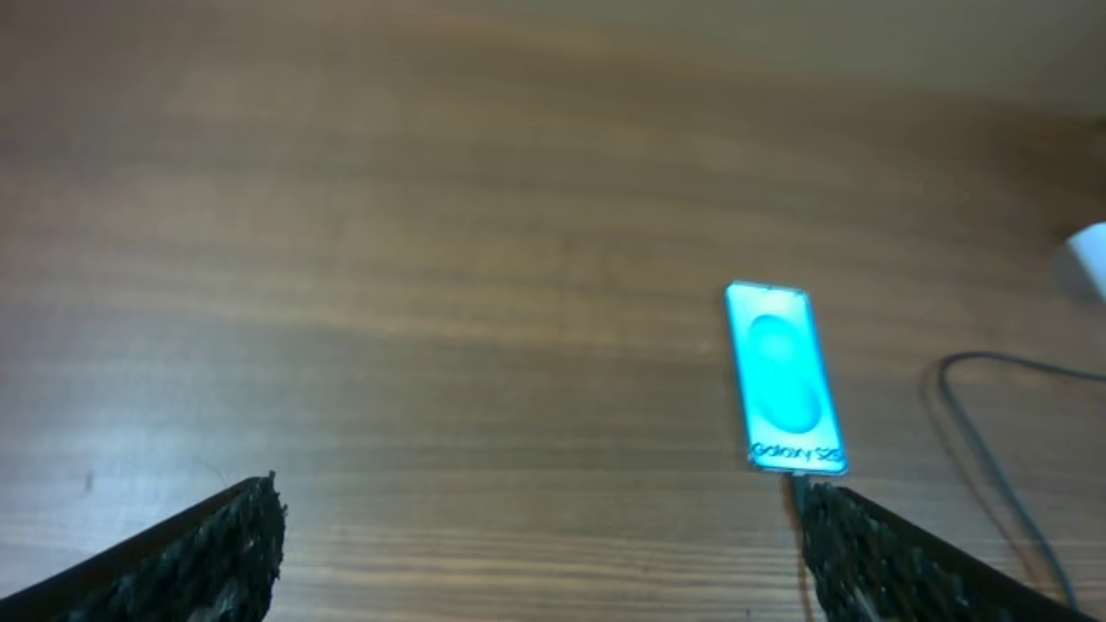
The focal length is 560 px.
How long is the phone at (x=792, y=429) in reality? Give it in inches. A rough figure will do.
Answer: My estimate is 6 in.
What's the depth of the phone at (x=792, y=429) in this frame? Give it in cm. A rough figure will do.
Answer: That's 38 cm.
